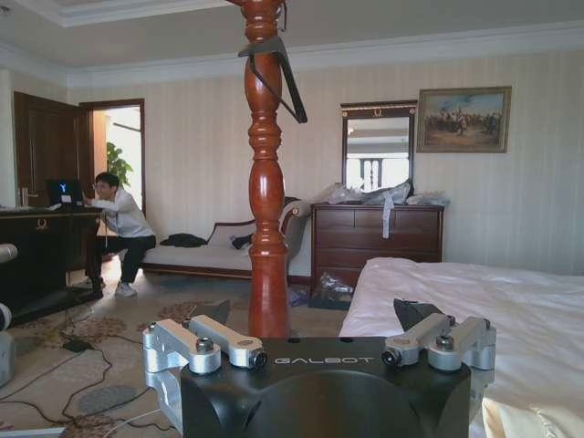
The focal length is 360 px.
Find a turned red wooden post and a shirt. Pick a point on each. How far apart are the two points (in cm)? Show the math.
Turned red wooden post: at (268, 303), depth ≈ 79.1 cm
Shirt: at (124, 218), depth ≈ 349.1 cm
Gap across the image ≈ 161.1 cm
Depth gap = 349.1 − 79.1 = 270.0 cm
Total distance = √(gap across the image² + depth gap²) = √(161.1² + 270.0²) = 314.4 cm
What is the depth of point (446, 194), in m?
3.539
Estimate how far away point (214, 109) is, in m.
4.076
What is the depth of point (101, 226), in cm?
360.5
